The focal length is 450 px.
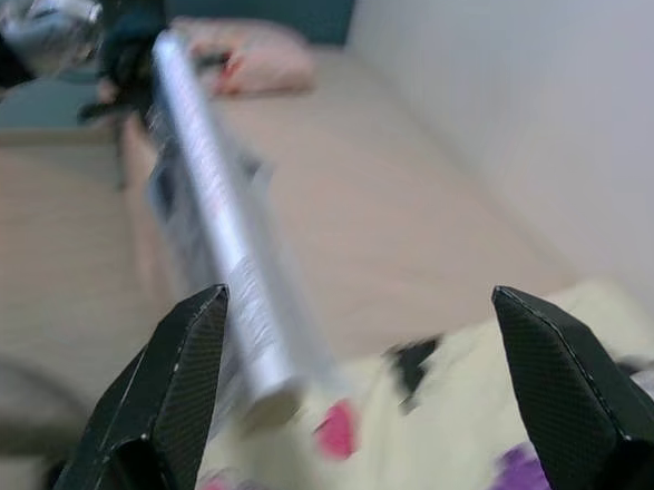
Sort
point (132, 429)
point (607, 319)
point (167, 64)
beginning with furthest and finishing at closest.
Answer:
point (607, 319), point (167, 64), point (132, 429)

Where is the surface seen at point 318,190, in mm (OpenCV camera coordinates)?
(-17, -103, 854)

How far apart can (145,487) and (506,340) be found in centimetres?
8.0

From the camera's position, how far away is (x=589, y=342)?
8.3 centimetres

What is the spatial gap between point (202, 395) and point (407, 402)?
0.519 metres

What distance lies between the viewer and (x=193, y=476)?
3.11 inches

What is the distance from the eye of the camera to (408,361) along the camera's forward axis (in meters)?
0.633

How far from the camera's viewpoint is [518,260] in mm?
821

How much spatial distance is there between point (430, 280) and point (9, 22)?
0.652 meters

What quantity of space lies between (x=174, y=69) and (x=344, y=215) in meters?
0.565

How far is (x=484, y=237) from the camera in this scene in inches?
33.16

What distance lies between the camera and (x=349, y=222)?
2.700 ft

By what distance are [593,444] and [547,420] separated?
0.015 metres

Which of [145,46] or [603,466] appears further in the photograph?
[145,46]

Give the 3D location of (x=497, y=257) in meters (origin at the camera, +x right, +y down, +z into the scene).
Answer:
(0.310, 0.023, 0.817)

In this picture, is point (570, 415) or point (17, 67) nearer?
point (570, 415)

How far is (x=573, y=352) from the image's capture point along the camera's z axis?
8.0 centimetres

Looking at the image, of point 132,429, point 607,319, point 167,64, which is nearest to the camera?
point 132,429

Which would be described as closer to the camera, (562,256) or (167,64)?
(167,64)

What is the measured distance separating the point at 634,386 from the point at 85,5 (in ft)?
1.294

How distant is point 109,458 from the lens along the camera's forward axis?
63mm

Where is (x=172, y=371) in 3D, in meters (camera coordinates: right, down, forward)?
(-0.026, 0.021, 0.075)

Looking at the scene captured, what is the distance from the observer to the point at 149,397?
0.071m
